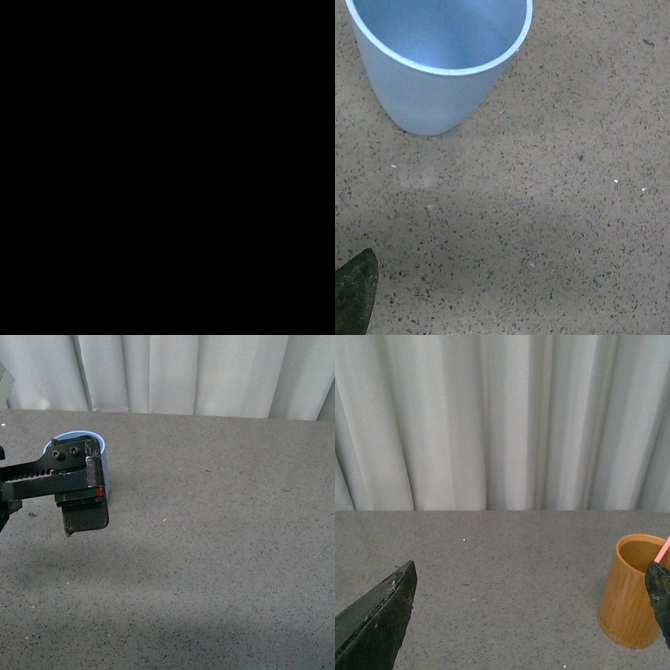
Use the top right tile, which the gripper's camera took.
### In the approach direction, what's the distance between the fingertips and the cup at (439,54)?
0.172 m

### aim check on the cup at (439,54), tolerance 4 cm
Nope

